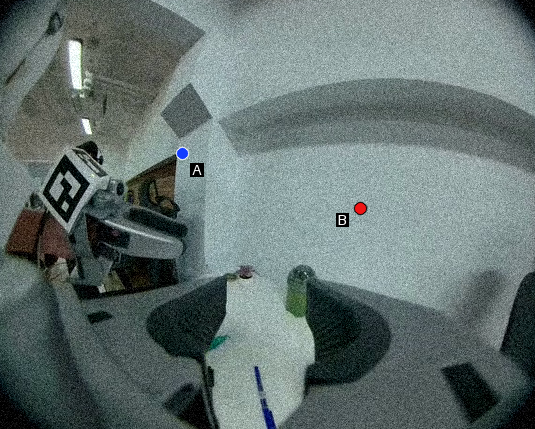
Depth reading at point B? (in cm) 44.5 centimetres, roughly.
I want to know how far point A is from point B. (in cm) I get 97.3 centimetres.
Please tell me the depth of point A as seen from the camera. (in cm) Maybe 75.3 centimetres.
